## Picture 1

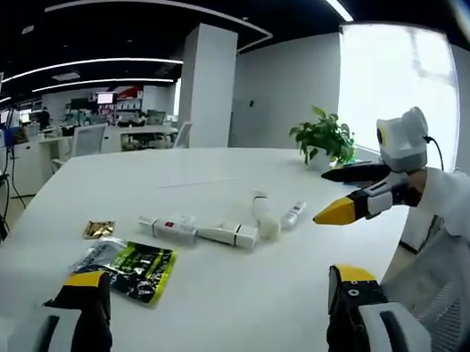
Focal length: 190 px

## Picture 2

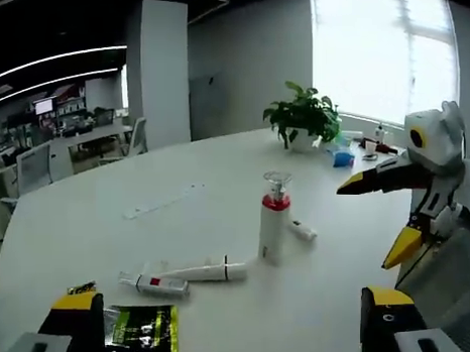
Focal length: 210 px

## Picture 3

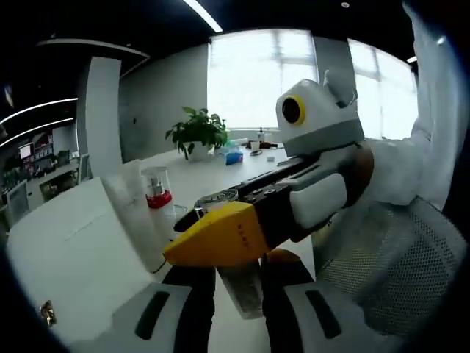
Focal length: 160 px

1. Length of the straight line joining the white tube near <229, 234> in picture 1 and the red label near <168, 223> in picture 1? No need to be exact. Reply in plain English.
Around 11 centimetres, point to point.
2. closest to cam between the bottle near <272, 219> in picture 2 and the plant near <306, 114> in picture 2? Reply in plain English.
The bottle is in front.
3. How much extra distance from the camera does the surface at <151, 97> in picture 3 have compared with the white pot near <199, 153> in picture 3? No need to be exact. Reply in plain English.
Depth difference is 156 centimetres.
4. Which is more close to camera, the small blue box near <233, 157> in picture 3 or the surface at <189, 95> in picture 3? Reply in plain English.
the small blue box near <233, 157> in picture 3
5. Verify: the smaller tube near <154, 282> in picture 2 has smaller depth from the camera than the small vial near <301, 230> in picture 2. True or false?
True.
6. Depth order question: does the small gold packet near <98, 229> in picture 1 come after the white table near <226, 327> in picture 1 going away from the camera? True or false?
True.
